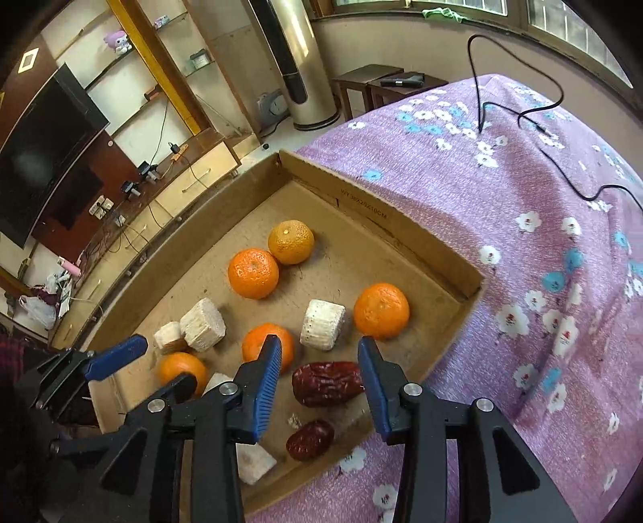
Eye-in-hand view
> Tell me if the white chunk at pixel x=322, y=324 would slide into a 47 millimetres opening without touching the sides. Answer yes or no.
Yes.
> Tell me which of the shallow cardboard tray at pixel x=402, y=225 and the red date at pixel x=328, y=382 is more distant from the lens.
The shallow cardboard tray.
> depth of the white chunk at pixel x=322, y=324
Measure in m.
0.139 metres.
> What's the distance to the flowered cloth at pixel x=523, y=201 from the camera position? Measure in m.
0.167 metres.
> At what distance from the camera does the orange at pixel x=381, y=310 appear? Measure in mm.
137 millimetres.
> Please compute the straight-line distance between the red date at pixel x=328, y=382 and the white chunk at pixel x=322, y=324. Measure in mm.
33 millimetres.
